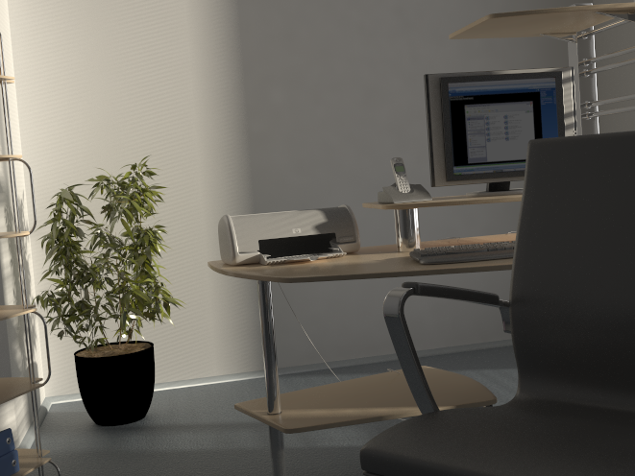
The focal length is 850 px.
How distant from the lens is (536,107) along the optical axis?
2.82m

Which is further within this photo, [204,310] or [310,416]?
[204,310]

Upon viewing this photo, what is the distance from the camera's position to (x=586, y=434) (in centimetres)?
140

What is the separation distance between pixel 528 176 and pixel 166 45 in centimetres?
276

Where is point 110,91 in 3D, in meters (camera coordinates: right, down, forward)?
(-0.98, -0.70, 4.16)

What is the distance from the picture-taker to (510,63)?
4511 mm

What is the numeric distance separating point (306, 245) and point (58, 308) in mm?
1312

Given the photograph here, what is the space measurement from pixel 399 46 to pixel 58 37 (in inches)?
65.7

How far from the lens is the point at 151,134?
4.20 metres

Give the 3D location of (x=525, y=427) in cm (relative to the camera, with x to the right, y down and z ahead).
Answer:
(36, 33, 145)

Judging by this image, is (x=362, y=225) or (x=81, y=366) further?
(x=362, y=225)

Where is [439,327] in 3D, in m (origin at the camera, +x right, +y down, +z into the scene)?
(0.65, 0.48, 4.53)

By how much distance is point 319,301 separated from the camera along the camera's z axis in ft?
14.4

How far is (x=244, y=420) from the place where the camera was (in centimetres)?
359

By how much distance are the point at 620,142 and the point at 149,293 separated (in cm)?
260

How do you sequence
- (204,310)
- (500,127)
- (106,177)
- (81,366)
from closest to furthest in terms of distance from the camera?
(500,127), (81,366), (106,177), (204,310)

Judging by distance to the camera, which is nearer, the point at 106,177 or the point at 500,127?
the point at 500,127

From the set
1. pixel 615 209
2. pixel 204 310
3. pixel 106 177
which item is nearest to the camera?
pixel 615 209

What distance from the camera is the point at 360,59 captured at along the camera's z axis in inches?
172

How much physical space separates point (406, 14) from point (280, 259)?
7.24 feet

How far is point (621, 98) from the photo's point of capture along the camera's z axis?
9.37ft

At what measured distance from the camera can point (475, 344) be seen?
15.0ft

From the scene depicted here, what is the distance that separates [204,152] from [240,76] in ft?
1.37
